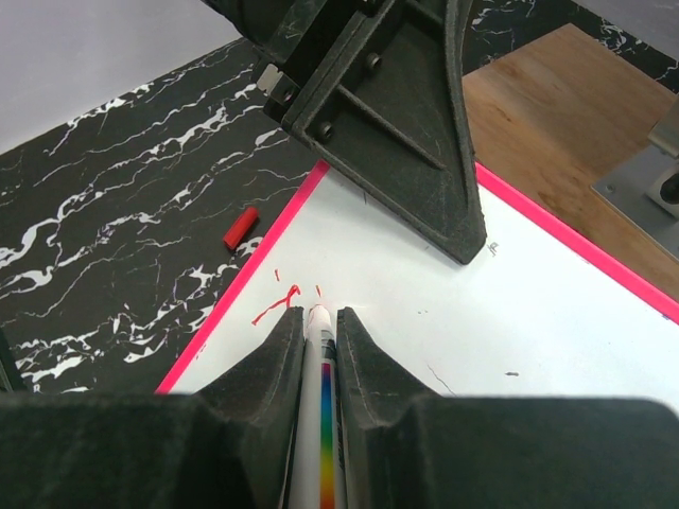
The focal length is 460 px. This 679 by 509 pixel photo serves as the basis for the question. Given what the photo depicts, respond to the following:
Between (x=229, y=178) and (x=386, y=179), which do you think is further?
(x=229, y=178)

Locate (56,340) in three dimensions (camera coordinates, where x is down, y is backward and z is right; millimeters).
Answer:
(68, -354, -224)

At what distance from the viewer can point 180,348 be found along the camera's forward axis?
35.2 cm

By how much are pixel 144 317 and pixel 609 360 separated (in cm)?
32.3

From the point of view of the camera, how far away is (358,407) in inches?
2.75

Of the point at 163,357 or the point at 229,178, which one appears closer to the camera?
the point at 163,357

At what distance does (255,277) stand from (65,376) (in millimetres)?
238

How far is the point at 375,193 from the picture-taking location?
0.172 metres

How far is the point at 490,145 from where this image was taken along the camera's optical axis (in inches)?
17.28

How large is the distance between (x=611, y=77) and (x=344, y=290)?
451 millimetres

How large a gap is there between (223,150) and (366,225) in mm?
306

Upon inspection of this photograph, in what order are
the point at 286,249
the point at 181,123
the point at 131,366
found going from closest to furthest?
the point at 286,249, the point at 131,366, the point at 181,123

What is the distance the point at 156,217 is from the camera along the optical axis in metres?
0.410

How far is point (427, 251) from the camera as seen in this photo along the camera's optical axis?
0.585 ft

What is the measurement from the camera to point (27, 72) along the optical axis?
1.510 ft

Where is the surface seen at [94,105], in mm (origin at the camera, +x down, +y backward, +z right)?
(-160, -483, -262)

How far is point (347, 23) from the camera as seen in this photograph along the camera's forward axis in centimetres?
16.0
